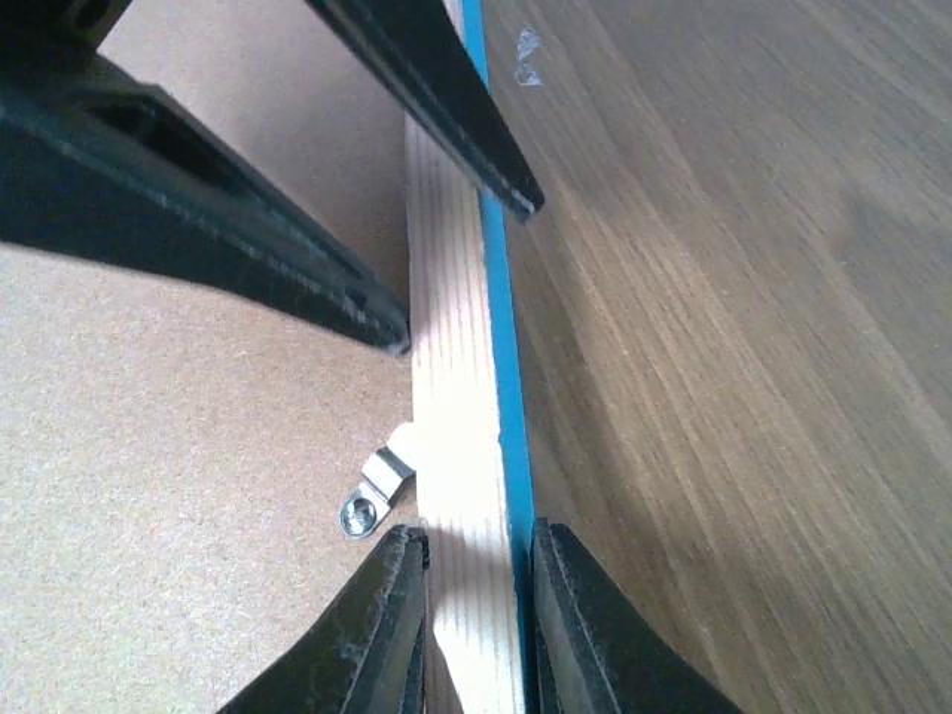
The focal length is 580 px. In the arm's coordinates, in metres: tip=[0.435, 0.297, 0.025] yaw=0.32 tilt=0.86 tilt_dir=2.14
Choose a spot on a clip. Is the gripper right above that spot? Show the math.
Clip: at (374, 499)
Where the gripper would land: (481, 559)
Offset right in the image ≈ -0.022 m
Offset up in the image ≈ 0.011 m
Image right, in the arm's axes = (cos(yaw), sin(yaw)) = (cos(0.32), sin(0.32)) = (0.949, 0.315)
Image up, in the arm's axes = (-sin(yaw), cos(yaw)) = (-0.315, 0.949)
Move = offset right × image right + offset up × image up = -0.022 × (0.949, 0.315) + 0.011 × (-0.315, 0.949) = (-0.024, 0.004) m
Goal = tip + move = (0.435, 0.297) + (-0.024, 0.004) = (0.411, 0.301) m
Length of the move = √((-0.024)² + 0.004²) = 0.024 m
Lined up (within 0.02 m)? 0.024 ≥ 0.02, so no
